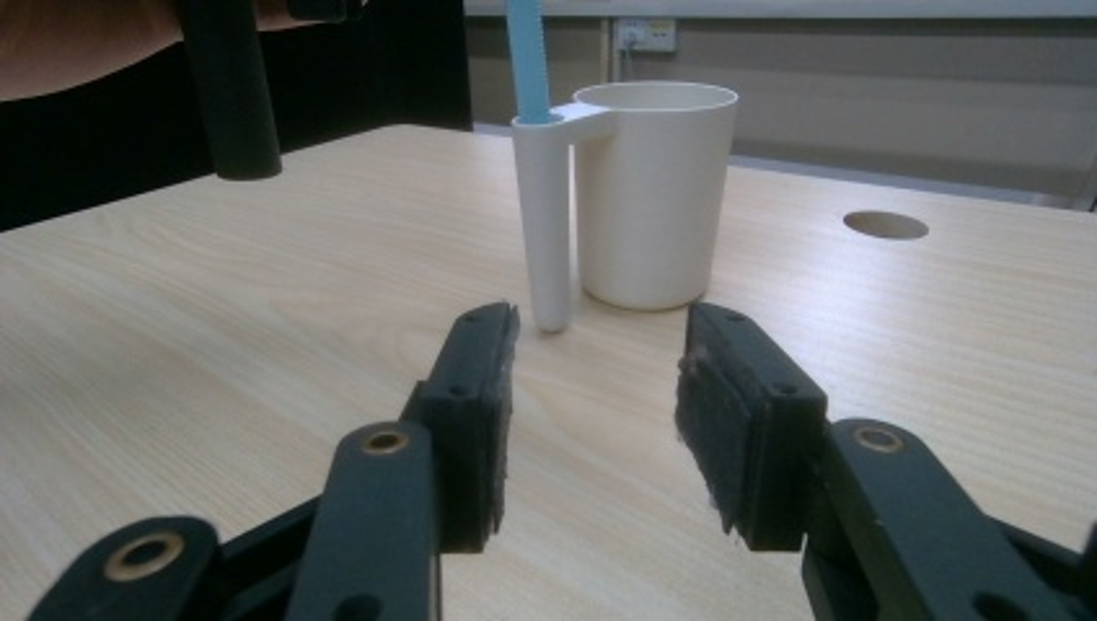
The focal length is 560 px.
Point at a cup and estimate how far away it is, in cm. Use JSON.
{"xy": [645, 130], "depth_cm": 23.2}
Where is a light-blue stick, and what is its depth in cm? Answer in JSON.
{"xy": [526, 58], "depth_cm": 20.7}
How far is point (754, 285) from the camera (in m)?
0.30
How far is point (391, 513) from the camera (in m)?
0.06
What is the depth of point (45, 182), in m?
0.68
